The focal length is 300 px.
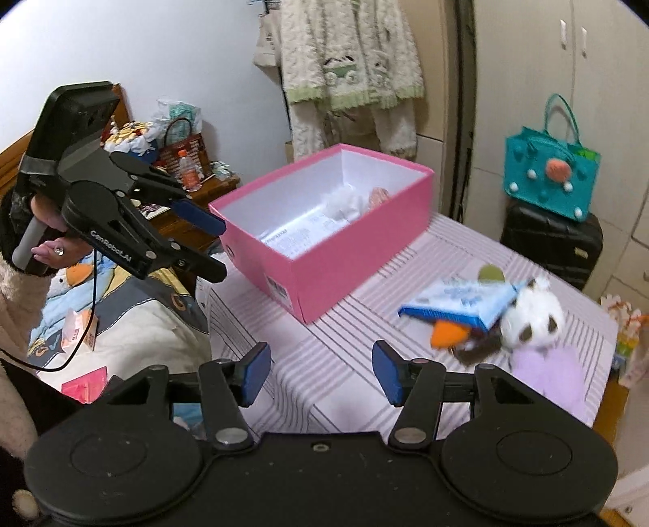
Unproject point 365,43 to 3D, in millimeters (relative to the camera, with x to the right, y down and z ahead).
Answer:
(162, -840, 816)

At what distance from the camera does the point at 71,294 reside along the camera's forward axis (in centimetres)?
77.1

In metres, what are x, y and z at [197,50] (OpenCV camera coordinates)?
(-0.566, -1.072, 1.018)

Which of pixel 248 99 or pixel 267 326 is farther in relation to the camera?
pixel 248 99

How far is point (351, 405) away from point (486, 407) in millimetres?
251

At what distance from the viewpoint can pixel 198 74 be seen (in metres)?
1.095

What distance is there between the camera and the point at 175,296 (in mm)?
937

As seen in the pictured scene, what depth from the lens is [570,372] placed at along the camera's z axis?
231mm

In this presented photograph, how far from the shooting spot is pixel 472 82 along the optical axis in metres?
0.808

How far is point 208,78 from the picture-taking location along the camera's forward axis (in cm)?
113.9

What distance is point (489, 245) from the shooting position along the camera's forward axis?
1.475 ft

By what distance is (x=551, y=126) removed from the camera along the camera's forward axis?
67.4 cm

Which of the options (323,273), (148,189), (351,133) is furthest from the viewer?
(351,133)

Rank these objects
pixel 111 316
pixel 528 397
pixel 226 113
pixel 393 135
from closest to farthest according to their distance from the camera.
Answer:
1. pixel 528 397
2. pixel 111 316
3. pixel 393 135
4. pixel 226 113

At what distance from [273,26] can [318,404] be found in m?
1.435

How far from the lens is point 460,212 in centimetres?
126.0

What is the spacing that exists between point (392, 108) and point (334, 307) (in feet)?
3.531

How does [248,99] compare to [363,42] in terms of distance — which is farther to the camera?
[248,99]

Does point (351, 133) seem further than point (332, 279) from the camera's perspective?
Yes

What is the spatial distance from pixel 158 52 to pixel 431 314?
147.5cm

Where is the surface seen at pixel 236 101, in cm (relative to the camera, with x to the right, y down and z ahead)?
(-41.8, -90.6, 129.6)

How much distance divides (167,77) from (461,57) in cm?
120.0

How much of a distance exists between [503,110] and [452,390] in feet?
3.622
